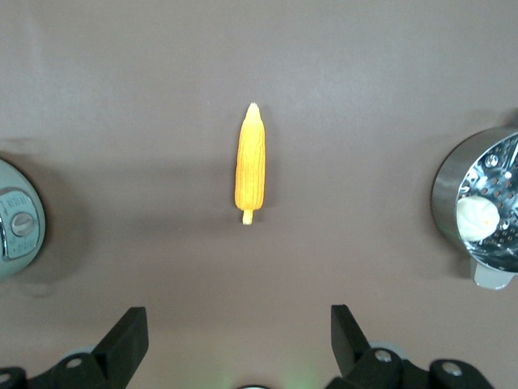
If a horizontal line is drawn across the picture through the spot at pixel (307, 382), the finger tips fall above it.
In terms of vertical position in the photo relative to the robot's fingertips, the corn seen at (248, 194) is further up.
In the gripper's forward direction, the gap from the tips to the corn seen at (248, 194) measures 374mm.
